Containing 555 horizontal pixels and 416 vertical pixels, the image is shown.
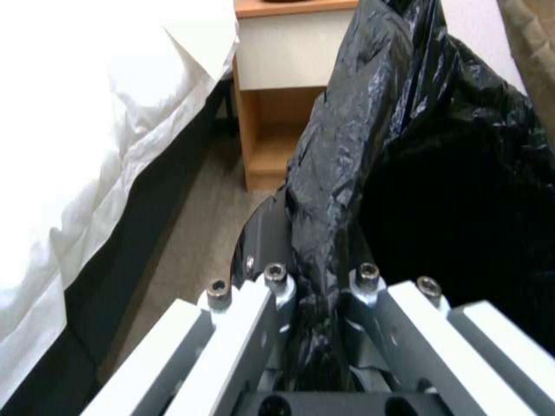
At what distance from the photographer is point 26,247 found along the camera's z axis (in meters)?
0.24

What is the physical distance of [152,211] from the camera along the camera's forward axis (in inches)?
22.59

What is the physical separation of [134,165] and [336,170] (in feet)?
1.39

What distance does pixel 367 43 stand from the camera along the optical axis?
11.9 centimetres

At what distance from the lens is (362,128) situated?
0.337 ft

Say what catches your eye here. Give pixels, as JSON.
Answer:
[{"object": "nightstand", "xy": [277, 86]}]

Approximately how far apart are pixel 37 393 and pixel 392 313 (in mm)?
408

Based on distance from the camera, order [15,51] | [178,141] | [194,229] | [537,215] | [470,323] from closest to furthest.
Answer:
[470,323]
[537,215]
[15,51]
[178,141]
[194,229]

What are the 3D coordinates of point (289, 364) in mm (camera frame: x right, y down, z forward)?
(5, 40, 95)

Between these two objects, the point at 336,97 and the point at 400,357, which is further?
the point at 336,97

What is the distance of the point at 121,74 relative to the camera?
0.40 m

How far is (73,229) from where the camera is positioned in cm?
29.2

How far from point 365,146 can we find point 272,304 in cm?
5.2

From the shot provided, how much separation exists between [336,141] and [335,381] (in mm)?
63

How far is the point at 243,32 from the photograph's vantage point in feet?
2.54

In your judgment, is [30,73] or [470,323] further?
[30,73]

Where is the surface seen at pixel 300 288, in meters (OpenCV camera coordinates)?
(0.009, 0.021, 0.097)

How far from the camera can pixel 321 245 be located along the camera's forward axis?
0.308ft
